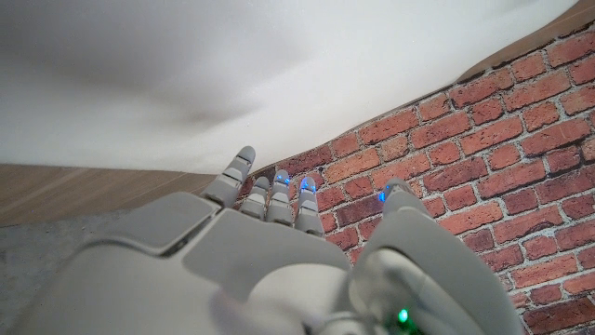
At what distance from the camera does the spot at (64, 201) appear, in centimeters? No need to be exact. 30 cm
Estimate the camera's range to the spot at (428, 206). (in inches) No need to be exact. 26 in
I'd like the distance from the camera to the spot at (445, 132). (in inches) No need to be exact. 26 in
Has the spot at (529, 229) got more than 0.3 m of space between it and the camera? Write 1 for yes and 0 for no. 1
